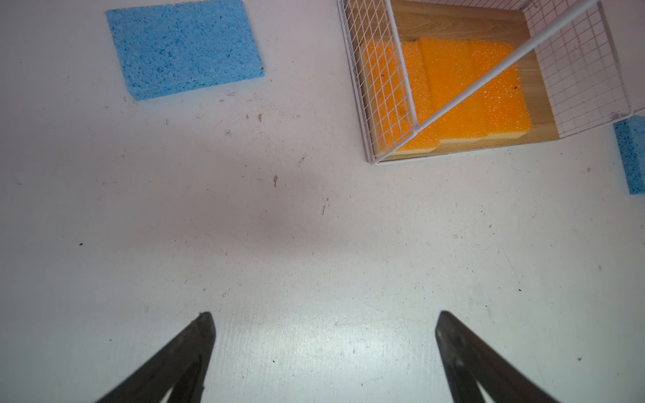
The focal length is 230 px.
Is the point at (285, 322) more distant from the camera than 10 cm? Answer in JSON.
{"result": true}
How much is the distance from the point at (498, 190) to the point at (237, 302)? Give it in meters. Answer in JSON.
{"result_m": 0.335}
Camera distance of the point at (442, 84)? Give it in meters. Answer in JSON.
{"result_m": 0.255}
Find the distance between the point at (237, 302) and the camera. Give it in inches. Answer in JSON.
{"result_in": 8.0}
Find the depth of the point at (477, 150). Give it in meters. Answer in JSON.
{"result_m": 0.289}
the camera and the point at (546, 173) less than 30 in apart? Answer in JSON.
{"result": true}
